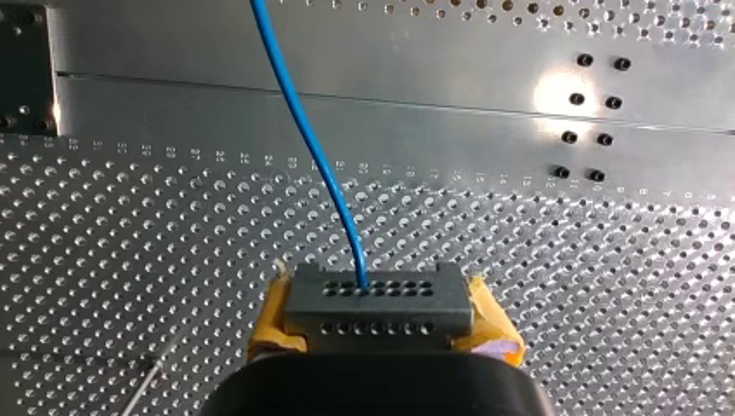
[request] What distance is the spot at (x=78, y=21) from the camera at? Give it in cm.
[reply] I'd estimate 40.2 centimeters.
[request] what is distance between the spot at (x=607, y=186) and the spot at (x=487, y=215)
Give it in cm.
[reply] It comes to 10.3 centimeters.
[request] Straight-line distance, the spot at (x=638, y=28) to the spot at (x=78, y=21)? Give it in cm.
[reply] About 43.2 centimeters apart.
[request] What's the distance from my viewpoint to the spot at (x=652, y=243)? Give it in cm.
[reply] 46.4 centimeters from the camera.
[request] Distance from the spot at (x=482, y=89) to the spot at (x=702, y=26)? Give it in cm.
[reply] My estimate is 17.5 centimeters.
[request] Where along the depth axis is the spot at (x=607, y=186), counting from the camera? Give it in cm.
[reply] Estimated at 44.5 centimeters.
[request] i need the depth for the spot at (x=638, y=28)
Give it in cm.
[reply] Somewhere near 40.6 centimeters.
